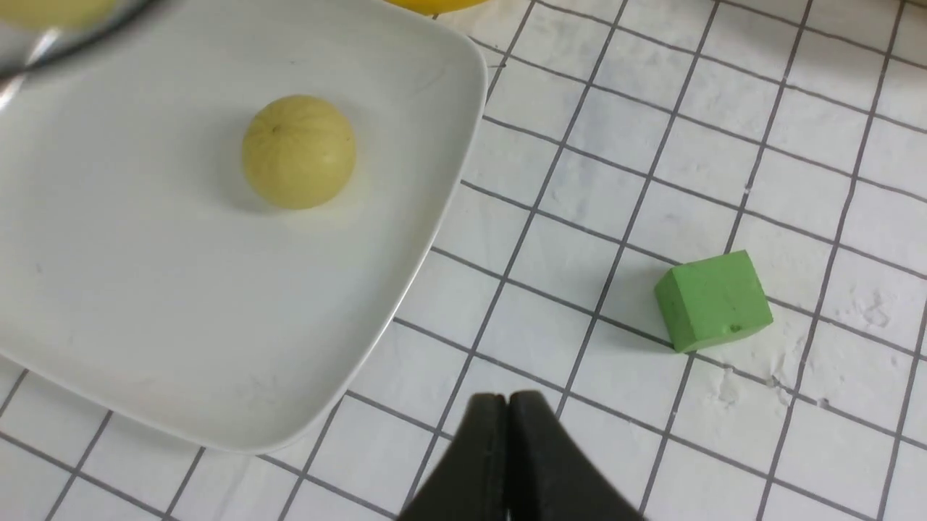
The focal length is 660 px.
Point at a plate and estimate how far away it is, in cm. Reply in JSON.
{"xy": [145, 304], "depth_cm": 32.1}
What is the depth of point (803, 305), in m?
0.318
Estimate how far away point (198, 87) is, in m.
0.357
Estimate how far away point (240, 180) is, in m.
0.340
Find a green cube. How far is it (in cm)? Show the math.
Pixel: (713, 300)
Endpoints: (662, 315), (762, 288)
Span in pixels = √((762 - 662)² + (315 - 288)²) = 104 px
Real span ≈ 4.5 cm
Distance = focal length · real span / span in pixels = 660 · 4.5 / 104 = 28.6 cm
